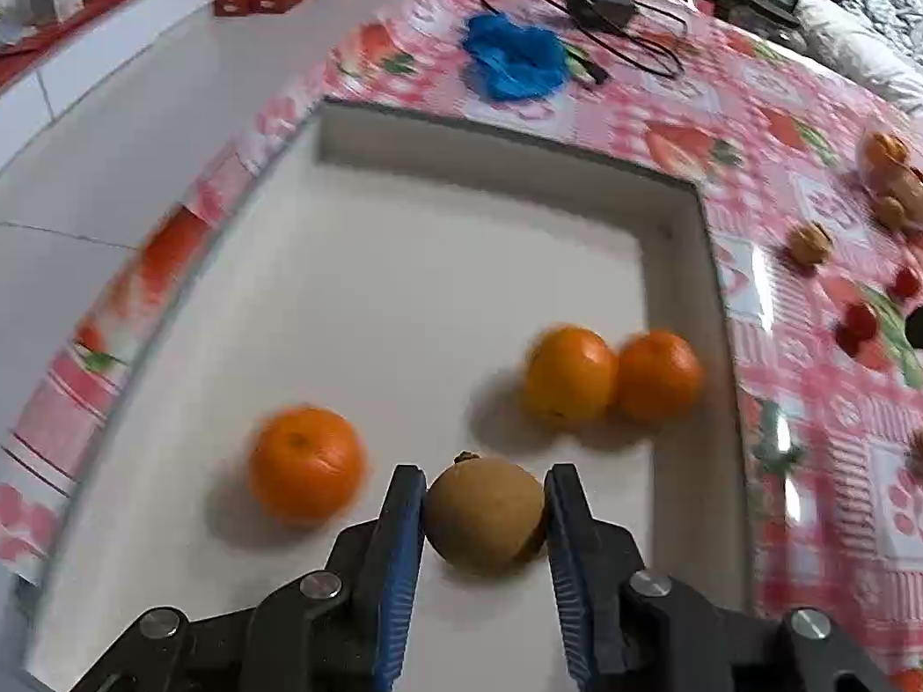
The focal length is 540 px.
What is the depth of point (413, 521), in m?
0.10
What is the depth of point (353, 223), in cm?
25.3
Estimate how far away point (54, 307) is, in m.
0.83
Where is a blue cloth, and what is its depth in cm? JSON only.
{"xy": [517, 61], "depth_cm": 37.9}
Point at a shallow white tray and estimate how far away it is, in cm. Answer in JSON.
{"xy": [385, 280], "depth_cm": 23.5}
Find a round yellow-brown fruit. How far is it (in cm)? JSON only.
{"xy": [483, 514], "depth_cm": 9.7}
